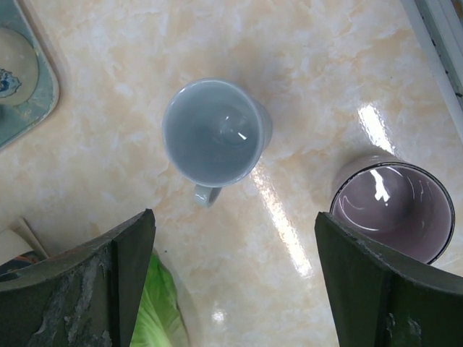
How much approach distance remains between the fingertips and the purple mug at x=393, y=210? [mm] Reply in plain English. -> In the pointing direction, the distance still to close between the jaws and the purple mug at x=393, y=210 is 94 mm.
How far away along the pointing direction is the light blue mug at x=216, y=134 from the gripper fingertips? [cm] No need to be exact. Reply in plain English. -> Measured along the approach axis, the fingertips are short of the light blue mug at x=216, y=134 by 16 cm.
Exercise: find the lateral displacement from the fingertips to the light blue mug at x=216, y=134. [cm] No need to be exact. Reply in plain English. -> Lining my fingers up with the light blue mug at x=216, y=134 takes a sideways move of 2 cm left.
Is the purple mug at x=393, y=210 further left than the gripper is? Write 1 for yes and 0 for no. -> 0
